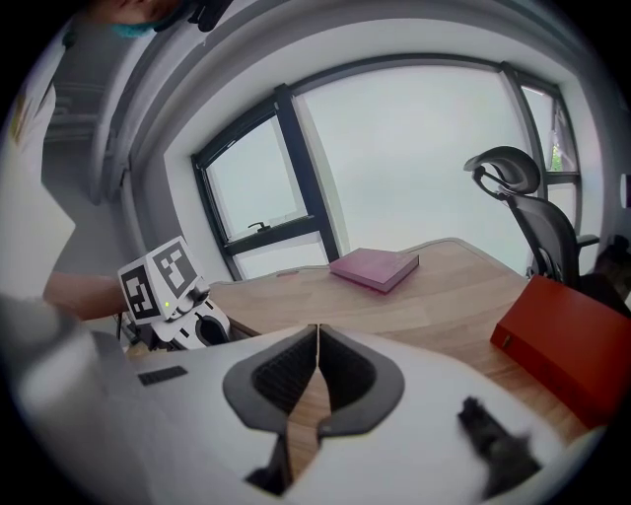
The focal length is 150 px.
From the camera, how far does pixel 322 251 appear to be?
96.6cm

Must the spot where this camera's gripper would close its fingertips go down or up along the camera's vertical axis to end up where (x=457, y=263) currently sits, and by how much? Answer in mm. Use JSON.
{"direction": "up", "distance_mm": 23}

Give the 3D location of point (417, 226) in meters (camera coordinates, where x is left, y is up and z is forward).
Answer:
(-0.599, 0.157, 0.804)

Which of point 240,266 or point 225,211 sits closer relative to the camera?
point 225,211

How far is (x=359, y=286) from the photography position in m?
0.380

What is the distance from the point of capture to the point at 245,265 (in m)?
1.227

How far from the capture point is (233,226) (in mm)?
1149

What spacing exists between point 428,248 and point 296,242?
30.69 inches

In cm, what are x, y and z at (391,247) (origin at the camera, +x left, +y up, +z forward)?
(-46.3, 3.3, 89.0)

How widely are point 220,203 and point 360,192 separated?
1.110 metres

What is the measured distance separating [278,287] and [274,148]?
0.881 m

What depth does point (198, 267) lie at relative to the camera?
0.168m

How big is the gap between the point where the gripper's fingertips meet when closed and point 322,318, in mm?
221

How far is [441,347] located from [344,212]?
83.2cm

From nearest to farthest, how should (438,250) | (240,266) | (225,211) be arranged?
(438,250)
(225,211)
(240,266)

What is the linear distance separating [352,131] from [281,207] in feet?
2.152

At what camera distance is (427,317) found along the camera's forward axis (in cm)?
21.4

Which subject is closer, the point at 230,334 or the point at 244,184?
the point at 230,334

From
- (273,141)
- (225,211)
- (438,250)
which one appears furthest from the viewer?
(225,211)

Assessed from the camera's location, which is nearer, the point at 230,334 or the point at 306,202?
the point at 230,334

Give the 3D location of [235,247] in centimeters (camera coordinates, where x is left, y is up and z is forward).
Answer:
(70.0, 4.3, 114.7)

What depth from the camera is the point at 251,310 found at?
425mm

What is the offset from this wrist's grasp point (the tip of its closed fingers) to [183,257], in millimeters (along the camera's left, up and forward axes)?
(161, 46, 41)

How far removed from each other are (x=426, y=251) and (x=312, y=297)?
0.400 metres

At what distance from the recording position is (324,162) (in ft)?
2.660

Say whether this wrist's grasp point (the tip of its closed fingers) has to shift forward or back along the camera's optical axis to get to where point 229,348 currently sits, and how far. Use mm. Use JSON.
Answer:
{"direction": "back", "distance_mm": 47}

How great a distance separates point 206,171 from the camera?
987mm
